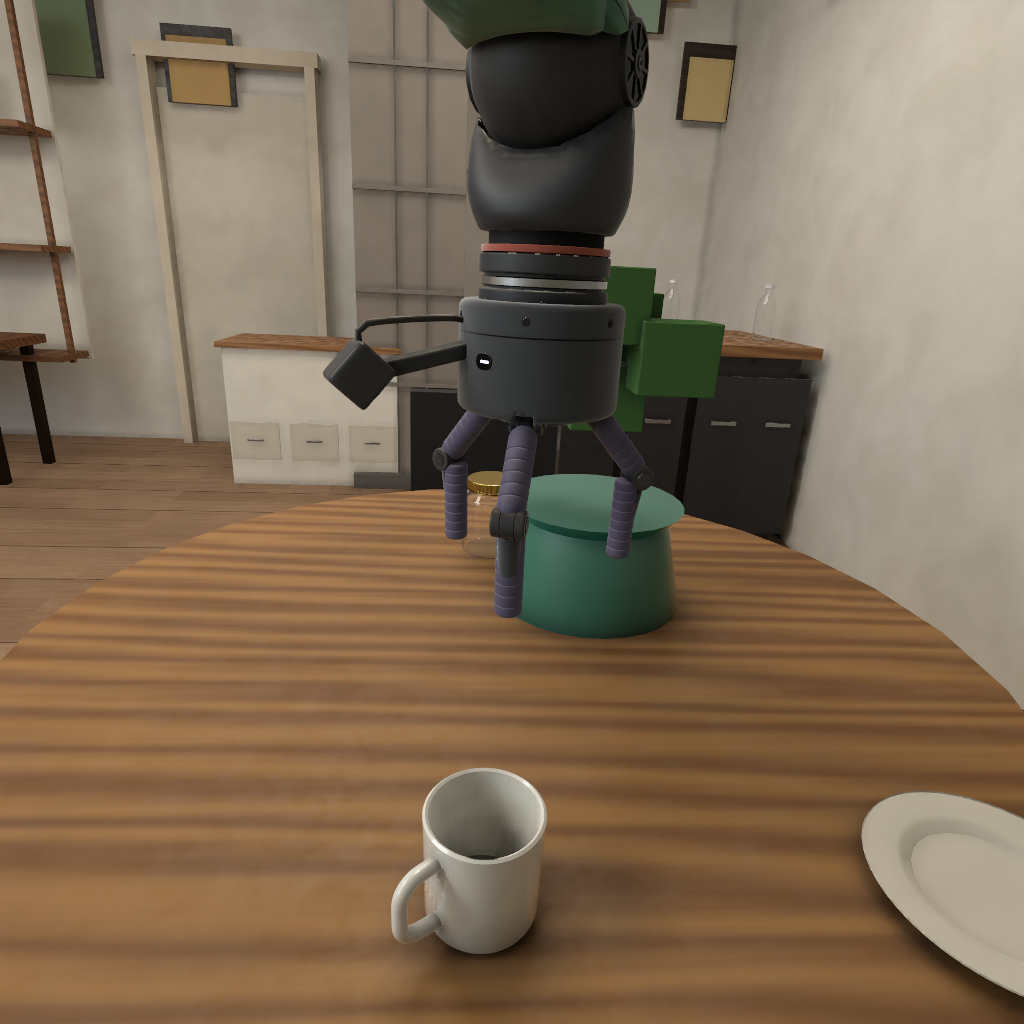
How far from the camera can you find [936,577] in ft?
7.54

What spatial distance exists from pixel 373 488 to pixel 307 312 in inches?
57.26

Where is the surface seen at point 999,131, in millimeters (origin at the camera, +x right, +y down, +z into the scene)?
(1534, -1197, 2066)

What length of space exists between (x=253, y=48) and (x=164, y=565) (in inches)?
160.95

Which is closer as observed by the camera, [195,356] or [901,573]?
[901,573]

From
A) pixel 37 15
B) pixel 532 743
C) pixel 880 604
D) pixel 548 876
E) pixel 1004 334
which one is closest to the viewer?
pixel 548 876

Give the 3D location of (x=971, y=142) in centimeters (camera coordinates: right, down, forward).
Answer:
(152.5, -122.6, 217.9)

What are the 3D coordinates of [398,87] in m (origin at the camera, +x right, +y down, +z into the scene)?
(-0.557, -2.085, 3.225)

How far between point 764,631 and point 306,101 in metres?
4.33

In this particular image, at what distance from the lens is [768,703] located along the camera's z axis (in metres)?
0.77

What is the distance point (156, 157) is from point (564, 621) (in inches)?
176.17

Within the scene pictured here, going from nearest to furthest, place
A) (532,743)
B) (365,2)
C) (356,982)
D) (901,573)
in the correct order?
1. (356,982)
2. (532,743)
3. (901,573)
4. (365,2)

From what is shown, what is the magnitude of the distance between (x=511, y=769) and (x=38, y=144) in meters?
4.51

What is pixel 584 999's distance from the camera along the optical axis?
1.451 feet

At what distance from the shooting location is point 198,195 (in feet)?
13.63

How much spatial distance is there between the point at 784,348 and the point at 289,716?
9.264 ft

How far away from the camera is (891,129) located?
101.84 inches

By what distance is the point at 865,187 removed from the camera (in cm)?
274.6

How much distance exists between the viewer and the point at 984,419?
2.10 m

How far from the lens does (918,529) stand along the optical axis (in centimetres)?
239.3

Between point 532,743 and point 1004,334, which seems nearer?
point 532,743

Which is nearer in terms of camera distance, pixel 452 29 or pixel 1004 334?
pixel 452 29

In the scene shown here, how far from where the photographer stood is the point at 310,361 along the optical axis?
11.934ft
